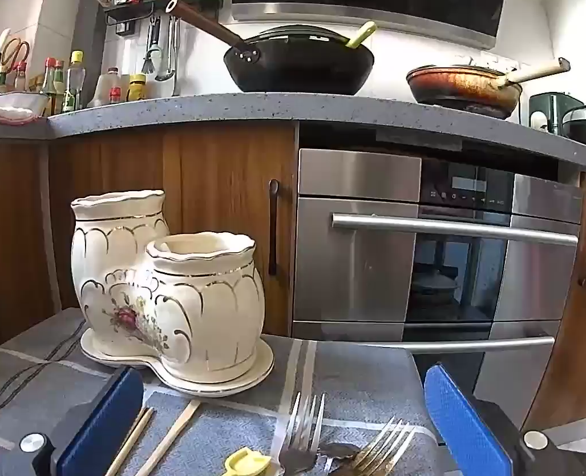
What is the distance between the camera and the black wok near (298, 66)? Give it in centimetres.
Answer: approx. 68.1 centimetres
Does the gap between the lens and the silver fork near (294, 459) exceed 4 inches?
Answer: yes
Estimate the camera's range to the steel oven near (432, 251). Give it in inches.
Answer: approx. 22.4 inches
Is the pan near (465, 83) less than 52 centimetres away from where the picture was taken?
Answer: no
